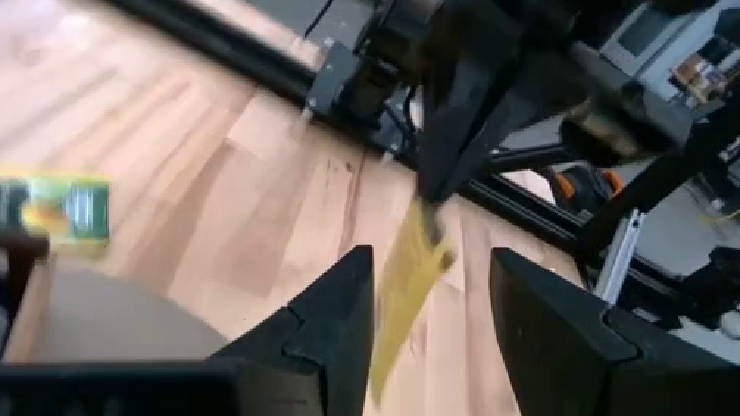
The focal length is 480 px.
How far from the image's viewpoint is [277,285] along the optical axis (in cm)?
37.2

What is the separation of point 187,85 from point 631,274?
0.626 metres

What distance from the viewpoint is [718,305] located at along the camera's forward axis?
69.7 centimetres

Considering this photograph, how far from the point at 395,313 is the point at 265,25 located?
57.4 cm

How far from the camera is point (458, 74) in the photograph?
190 millimetres

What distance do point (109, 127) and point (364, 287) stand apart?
38.3 cm

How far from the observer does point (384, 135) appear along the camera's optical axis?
22.51 inches

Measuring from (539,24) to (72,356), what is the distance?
29.4cm

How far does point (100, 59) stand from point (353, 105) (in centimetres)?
25.4

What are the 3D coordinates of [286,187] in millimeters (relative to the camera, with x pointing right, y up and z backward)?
(-79, 20, -455)

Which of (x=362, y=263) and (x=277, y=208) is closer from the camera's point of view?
(x=362, y=263)

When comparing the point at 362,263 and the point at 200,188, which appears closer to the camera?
the point at 362,263

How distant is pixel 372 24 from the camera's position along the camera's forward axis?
48.7 cm

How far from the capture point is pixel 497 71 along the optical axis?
0.648ft

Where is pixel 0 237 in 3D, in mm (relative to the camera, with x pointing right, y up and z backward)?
(-172, -14, -229)

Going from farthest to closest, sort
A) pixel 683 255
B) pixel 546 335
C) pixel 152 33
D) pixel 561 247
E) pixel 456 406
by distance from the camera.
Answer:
pixel 683 255 → pixel 561 247 → pixel 152 33 → pixel 456 406 → pixel 546 335

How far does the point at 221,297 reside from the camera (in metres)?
0.341

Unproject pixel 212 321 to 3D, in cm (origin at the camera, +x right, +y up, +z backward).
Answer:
(-10.5, -7.5, -32.6)

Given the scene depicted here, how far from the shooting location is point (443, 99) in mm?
198

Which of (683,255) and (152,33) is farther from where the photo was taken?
(683,255)

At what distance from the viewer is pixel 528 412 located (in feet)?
0.275

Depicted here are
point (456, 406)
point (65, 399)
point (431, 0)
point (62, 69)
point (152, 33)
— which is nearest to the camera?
point (65, 399)
